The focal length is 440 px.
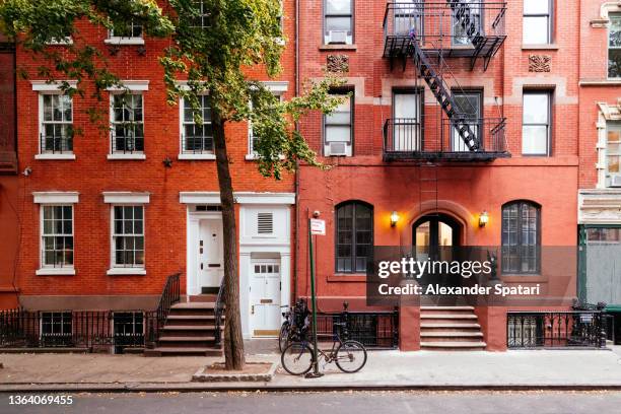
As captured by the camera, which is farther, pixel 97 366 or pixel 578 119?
pixel 578 119

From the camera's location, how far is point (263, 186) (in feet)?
43.5

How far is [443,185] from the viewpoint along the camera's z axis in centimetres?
1319

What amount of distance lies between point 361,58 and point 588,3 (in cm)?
697

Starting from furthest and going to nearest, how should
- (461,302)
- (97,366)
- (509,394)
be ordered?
(461,302) > (97,366) > (509,394)

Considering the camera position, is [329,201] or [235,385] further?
[329,201]

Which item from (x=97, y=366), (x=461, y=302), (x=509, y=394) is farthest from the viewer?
(x=461, y=302)

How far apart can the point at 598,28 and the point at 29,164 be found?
694 inches

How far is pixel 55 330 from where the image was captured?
43.3 ft

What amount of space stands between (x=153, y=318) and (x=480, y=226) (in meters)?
9.85

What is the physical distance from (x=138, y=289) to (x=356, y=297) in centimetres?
658

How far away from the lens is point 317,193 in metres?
13.3

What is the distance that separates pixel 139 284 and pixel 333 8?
10.3m

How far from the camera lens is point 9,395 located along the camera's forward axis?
893cm

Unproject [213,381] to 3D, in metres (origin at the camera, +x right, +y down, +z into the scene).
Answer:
(-2.05, 3.68, 9.24)

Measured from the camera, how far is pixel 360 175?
13258 millimetres

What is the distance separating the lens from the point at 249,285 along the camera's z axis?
1334cm

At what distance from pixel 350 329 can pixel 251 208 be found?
460 centimetres

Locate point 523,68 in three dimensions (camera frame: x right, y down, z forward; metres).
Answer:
(6.44, -4.19, 13.24)

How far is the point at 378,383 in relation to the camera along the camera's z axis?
29.7 feet

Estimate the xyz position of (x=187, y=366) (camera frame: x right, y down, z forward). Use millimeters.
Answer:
(-2924, 3791, 10375)

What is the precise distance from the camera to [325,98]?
989 cm

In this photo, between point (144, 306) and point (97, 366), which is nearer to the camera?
point (97, 366)
